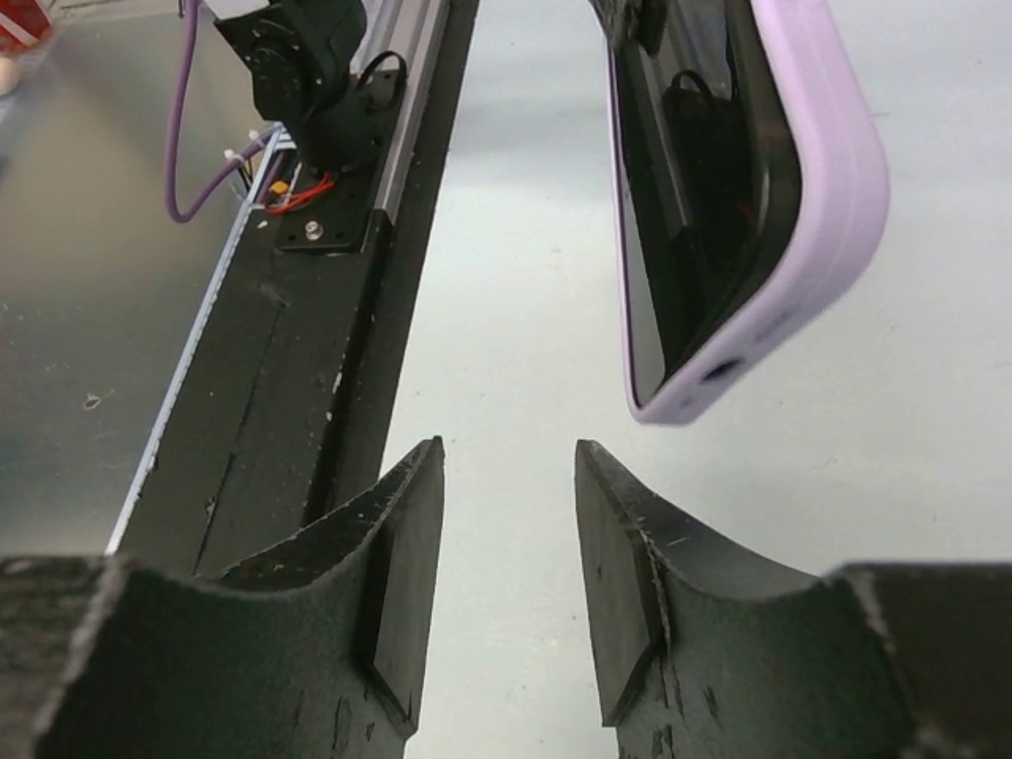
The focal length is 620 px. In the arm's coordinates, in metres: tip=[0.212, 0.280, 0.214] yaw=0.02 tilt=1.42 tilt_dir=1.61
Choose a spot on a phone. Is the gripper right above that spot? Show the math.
Phone: at (753, 173)
Going straight down, the gripper lands at: (568, 607)
Error right in the picture ≈ 0.045 m
Error up in the picture ≈ 0.003 m
Picture right, in the arm's axes = (cos(yaw), sin(yaw)) = (cos(0.02), sin(0.02)) = (1.000, 0.020)
Picture up, in the arm's axes = (-sin(yaw), cos(yaw)) = (-0.020, 1.000)
Move = error right × picture right + error up × picture up = 0.045 × (1.000, 0.020) + 0.003 × (-0.020, 1.000) = (0.045, 0.004) m
Goal = tip + move = (0.212, 0.280) + (0.045, 0.004) = (0.257, 0.284) m
Length of the move = √(0.045² + 0.004²) = 0.045 m
Lined up (within 0.02 m)? 0.045 ≥ 0.02, so no
